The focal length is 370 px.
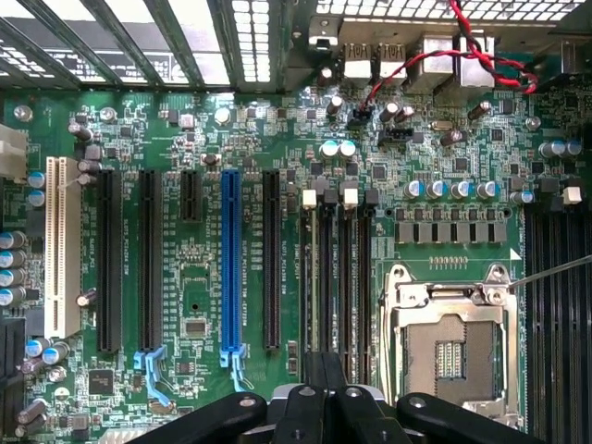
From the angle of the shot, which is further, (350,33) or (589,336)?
(589,336)

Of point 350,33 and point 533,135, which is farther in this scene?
point 533,135

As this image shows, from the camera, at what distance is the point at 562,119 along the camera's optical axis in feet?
0.666

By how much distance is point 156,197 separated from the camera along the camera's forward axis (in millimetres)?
185

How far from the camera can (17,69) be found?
0.165 meters

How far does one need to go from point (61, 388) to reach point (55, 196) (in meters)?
0.097

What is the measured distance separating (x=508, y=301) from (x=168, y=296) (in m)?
0.182

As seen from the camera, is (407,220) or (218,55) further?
(407,220)

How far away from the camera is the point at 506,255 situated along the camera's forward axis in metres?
0.199

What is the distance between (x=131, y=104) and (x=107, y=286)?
93 millimetres

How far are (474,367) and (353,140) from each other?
0.138 metres

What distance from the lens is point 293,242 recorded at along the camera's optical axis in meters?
0.192

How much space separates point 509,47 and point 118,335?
245 millimetres

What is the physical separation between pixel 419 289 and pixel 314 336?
61 mm

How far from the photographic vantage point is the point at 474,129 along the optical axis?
199 millimetres

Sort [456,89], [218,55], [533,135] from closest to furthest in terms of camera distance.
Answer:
[218,55], [456,89], [533,135]

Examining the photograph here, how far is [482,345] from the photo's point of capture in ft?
0.638

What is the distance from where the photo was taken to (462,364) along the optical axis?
0.195 m

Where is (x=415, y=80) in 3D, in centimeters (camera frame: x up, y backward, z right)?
(7.3, -18.1, 6.0)

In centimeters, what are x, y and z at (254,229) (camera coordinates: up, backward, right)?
(-0.2, -19.1, -2.1)

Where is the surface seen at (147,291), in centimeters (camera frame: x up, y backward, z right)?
(-3.3, -18.2, -7.4)

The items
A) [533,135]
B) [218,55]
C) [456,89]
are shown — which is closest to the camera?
[218,55]

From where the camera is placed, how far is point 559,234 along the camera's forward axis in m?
0.198
